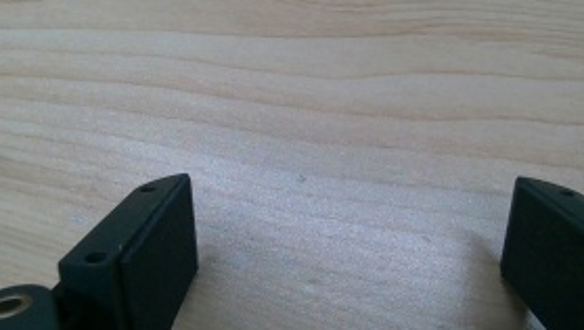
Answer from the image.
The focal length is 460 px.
The surface at (x=38, y=247) is at a depth of eleven centimetres.
The distance from the camera to the surface at (x=34, y=86) comes out to thirteen centimetres.
Seen from the camera, the surface at (x=176, y=134) lies at a depth of twelve centimetres.
The surface at (x=520, y=147) appears at a camera distance of twelve centimetres.
The distance from the camera to the surface at (x=319, y=232) comes out to eleven centimetres.
